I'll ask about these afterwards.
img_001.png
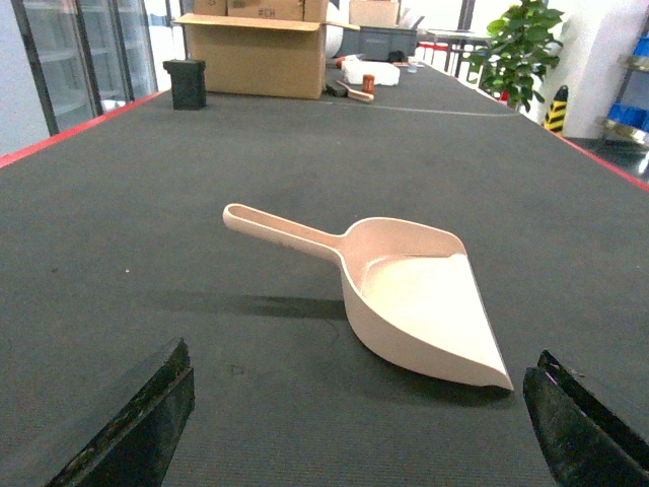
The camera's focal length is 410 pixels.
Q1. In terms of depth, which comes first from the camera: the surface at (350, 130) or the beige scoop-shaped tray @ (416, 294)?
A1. the beige scoop-shaped tray @ (416, 294)

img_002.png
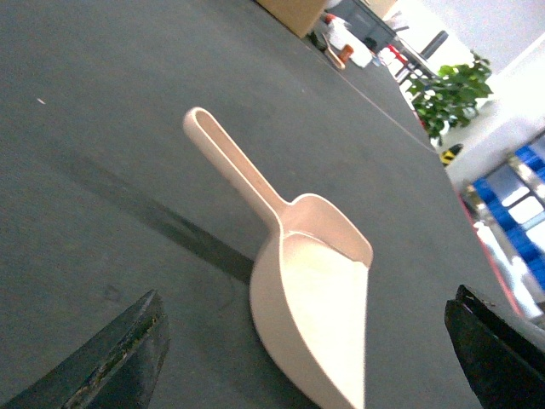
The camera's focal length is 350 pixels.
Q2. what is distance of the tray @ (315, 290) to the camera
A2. approx. 385 millimeters

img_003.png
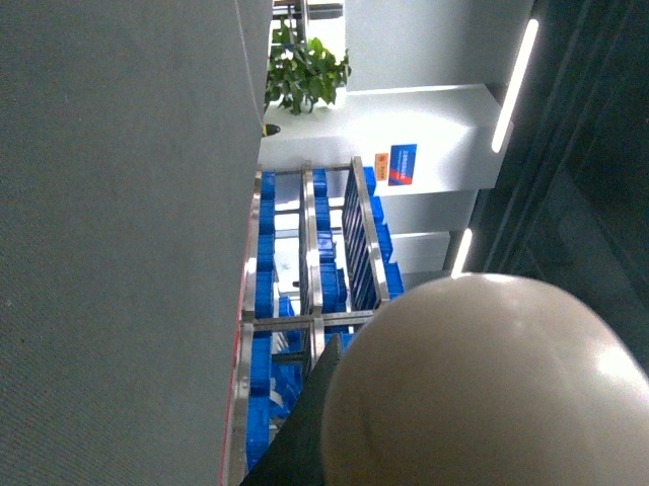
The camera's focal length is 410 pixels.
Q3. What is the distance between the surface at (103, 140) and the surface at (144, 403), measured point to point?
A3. approx. 224 millimeters

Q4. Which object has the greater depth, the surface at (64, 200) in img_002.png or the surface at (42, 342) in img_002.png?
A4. the surface at (64, 200) in img_002.png

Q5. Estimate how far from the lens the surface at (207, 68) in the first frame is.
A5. approx. 1445 millimeters

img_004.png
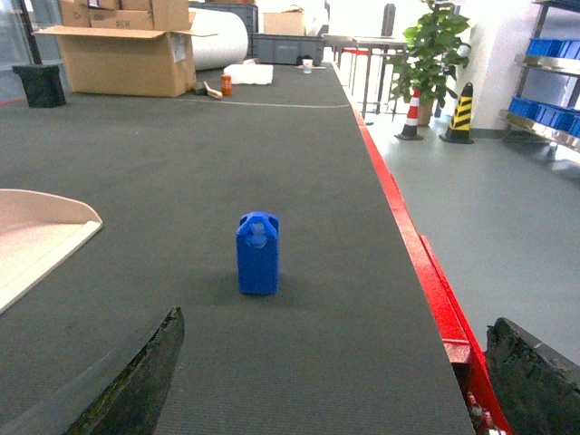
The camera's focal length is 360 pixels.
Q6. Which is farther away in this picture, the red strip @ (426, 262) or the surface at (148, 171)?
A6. the surface at (148, 171)

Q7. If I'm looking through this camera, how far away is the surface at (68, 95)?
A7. approx. 1475 millimeters

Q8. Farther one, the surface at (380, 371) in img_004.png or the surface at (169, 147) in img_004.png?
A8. the surface at (169, 147) in img_004.png

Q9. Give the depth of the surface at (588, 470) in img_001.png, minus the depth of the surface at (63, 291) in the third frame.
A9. -176 millimeters

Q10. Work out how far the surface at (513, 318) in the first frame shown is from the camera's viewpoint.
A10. approx. 421 millimeters

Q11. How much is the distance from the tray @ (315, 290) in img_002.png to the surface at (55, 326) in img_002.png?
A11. approx. 250 millimeters

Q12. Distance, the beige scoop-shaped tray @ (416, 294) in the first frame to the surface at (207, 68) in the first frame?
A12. approx. 1339 millimeters

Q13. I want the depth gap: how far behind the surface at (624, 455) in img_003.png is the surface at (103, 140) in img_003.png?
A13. approx. 256 millimeters

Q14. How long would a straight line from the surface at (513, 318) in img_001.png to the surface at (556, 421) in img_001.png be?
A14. approx. 360 millimeters

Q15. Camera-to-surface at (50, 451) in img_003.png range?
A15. approx. 232 millimeters

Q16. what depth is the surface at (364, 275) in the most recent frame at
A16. approx. 469 millimeters

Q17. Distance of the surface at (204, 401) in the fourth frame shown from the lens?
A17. approx. 306 millimeters

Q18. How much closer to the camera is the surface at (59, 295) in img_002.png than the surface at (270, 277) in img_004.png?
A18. 186 millimeters

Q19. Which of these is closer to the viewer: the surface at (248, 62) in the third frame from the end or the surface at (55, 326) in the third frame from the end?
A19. the surface at (55, 326) in the third frame from the end

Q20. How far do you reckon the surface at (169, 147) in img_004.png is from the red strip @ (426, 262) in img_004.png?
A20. approx. 714 millimeters

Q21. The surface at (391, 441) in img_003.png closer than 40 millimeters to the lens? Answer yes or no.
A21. no

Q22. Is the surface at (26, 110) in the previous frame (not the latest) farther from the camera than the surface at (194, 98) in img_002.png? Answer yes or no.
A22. no

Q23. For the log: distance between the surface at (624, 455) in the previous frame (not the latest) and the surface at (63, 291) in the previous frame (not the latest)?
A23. approx. 290 millimeters

